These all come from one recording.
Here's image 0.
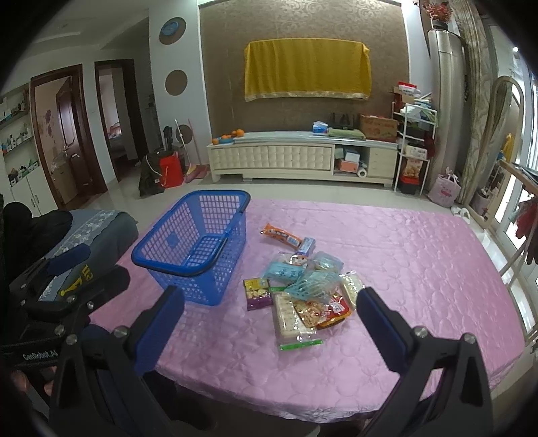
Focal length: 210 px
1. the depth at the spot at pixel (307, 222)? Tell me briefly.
Close to 0.543 m.
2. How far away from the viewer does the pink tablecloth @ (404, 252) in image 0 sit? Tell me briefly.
The depth is 0.422 m.
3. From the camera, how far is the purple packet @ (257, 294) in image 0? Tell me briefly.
0.365 m, roughly.
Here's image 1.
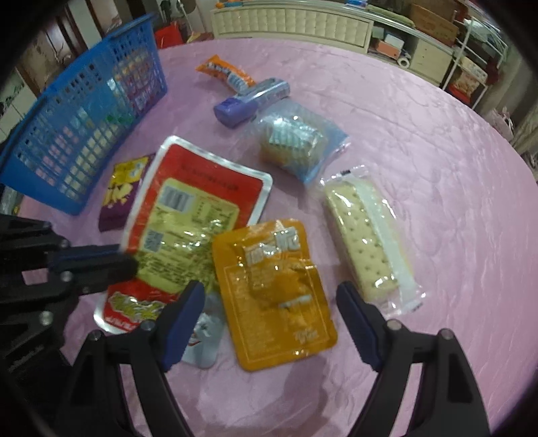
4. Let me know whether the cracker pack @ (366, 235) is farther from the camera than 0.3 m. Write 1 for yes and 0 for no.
0
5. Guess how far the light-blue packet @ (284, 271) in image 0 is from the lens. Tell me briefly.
Roughly 0.382 m from the viewpoint.
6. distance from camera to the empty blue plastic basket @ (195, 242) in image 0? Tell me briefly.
Close to 0.491 m.
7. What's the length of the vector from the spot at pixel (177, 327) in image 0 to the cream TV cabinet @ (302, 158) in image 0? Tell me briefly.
~1.531 m
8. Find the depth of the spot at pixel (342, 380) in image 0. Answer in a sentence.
The camera is 0.229 m from the spot at pixel (342, 380) in image 0.
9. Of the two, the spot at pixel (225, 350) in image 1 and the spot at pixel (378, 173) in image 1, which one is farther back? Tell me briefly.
Farther: the spot at pixel (378, 173) in image 1
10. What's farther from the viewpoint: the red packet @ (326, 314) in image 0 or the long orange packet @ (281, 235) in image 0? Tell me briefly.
The long orange packet is farther.
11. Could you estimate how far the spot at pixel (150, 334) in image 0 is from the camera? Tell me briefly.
It's 0.068 m away.
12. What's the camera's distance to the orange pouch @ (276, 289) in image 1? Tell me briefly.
Roughly 0.114 m from the viewpoint.
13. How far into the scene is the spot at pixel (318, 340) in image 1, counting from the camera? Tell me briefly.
It's roughly 0.107 m from the lens.
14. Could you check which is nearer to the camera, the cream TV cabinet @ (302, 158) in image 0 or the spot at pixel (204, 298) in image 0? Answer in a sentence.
The nearer one is the spot at pixel (204, 298) in image 0.
